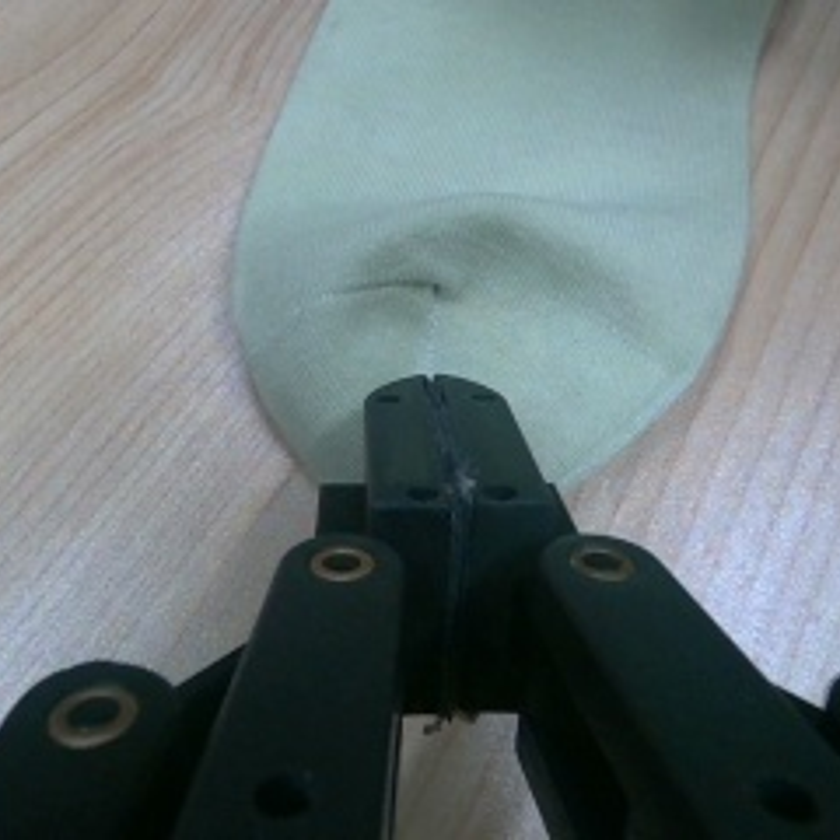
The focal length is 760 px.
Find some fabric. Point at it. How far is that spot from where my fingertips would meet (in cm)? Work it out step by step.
Where the fingertips would meet: pixel (422, 471), depth ≈ 11.4 cm
Fabric: pixel (495, 229), depth ≈ 11.2 cm
Ahead = object depth - fingertip depth = 11.2 - 11.4 = -0.2 cm
Right of the fingertips ≈ 1.1 cm
Down from the fingertips ≈ -3.6 cm
Straight-line distance = √(ahead² + right² + down²) = √((-0.2)² + 1.1² + (-3.6)²) = 3.8 cm
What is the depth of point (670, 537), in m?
0.110
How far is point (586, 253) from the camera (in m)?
0.111
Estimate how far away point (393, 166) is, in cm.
12.3
